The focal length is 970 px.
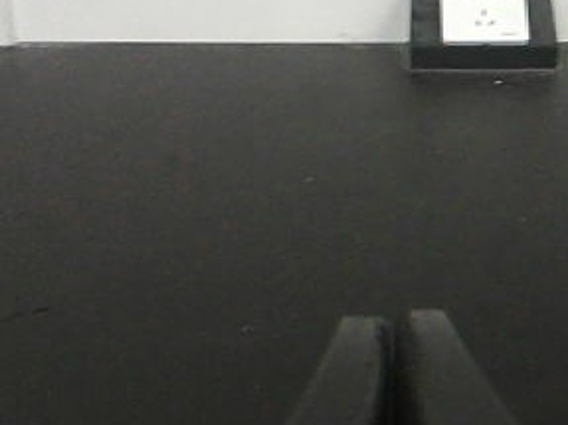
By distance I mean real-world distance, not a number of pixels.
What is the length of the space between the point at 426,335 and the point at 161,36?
95.2 cm

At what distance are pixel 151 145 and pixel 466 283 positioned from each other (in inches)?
12.45

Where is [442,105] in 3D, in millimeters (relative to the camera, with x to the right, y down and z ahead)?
(138, -94, 841)

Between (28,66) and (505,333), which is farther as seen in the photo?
(28,66)

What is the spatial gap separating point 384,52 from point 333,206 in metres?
0.34

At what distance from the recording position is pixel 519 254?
1.991 feet

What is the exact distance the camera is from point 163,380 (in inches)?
20.29

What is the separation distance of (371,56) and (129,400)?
0.56m

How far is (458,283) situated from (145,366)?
0.610ft

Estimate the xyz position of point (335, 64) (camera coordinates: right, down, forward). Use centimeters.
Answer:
(5.0, -14.6, 95.0)

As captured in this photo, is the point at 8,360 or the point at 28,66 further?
the point at 28,66

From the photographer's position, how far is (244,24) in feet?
3.35

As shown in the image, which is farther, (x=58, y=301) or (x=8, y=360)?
(x=58, y=301)

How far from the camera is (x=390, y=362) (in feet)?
0.35

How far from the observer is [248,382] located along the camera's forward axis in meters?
0.51

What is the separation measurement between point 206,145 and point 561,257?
12.19 inches

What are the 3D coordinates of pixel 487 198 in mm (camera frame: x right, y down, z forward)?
(143, -9, 678)

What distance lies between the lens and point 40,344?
55.0cm

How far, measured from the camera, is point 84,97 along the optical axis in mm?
898

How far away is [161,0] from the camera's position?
3.341 ft

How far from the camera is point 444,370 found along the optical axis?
10.2 cm

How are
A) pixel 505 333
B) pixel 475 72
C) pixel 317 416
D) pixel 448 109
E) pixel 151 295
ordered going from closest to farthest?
pixel 317 416
pixel 505 333
pixel 151 295
pixel 448 109
pixel 475 72

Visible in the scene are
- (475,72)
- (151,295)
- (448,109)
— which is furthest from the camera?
(475,72)
